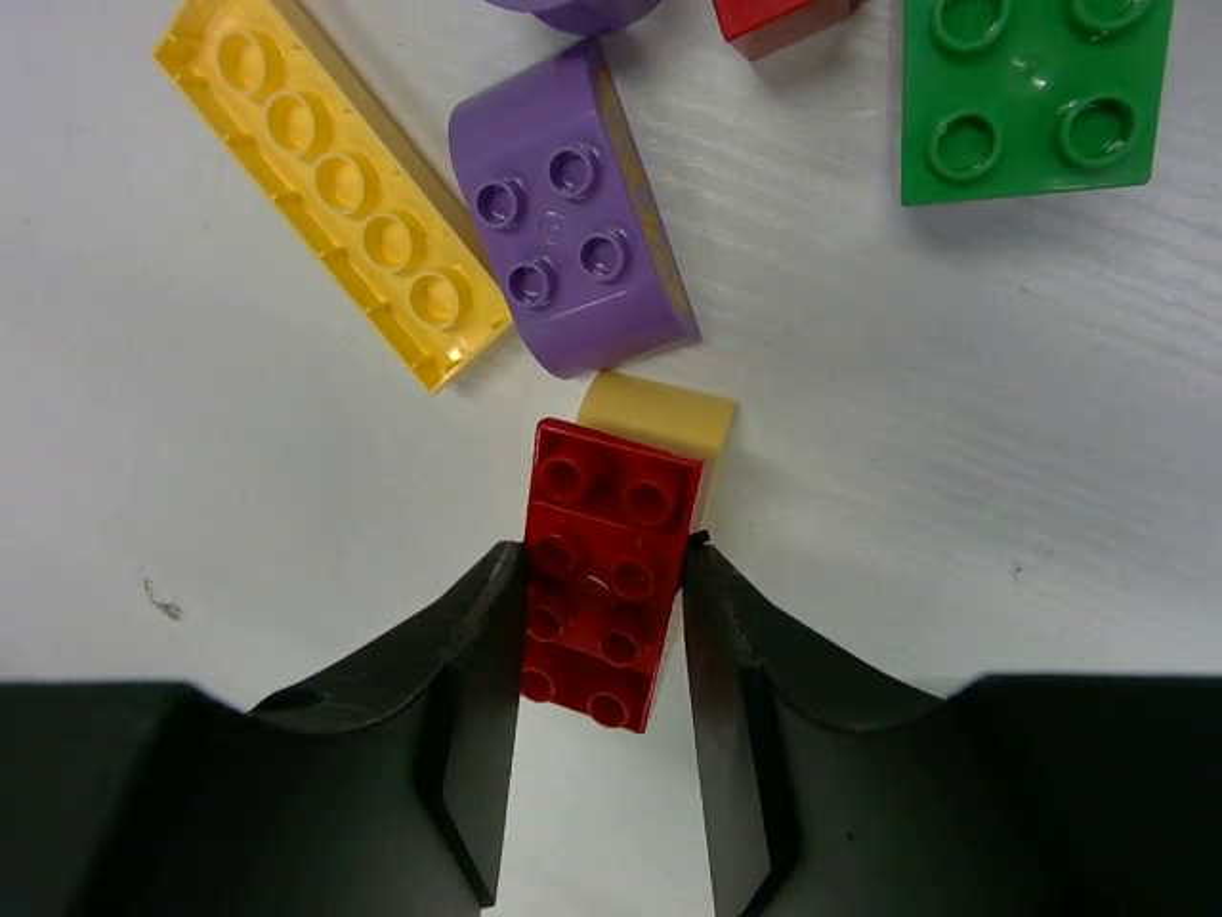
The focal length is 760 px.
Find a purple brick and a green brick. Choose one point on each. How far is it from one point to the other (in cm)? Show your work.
Purple brick: pixel (569, 237), depth ≈ 14.2 cm
Green brick: pixel (1032, 98), depth ≈ 9.9 cm
Difference in the image plane ≈ 6.3 cm
Depth difference = 14.2 - 9.9 = 4.3 cm
Straight-line distance = sqrt(difference in the image plane^2 + depth difference^2) = sqrt(6.3^2 + 4.3^2) = 7.6 cm
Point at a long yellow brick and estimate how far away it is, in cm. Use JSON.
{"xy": [335, 182], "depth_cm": 16.3}
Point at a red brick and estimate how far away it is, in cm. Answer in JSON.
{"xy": [608, 575], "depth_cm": 14.3}
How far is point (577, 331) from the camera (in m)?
0.149
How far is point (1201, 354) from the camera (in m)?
0.136
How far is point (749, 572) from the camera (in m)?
0.178
